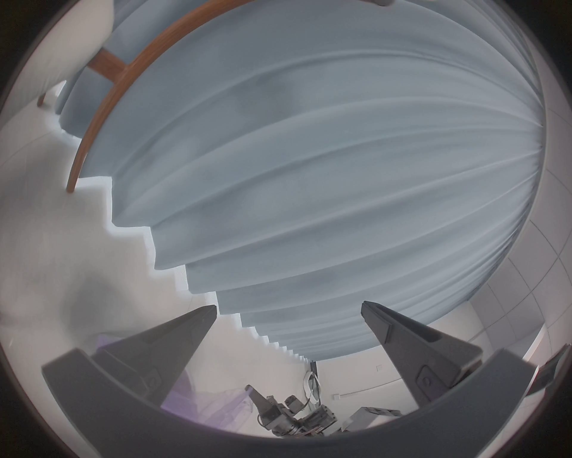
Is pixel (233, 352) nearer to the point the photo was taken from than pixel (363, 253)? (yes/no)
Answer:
no
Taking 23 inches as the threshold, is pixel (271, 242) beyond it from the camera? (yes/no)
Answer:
no
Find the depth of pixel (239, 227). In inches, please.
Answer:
14.0
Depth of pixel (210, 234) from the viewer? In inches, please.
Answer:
14.6
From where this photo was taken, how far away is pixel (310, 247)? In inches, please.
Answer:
17.3
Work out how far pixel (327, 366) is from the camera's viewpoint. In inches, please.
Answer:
64.8
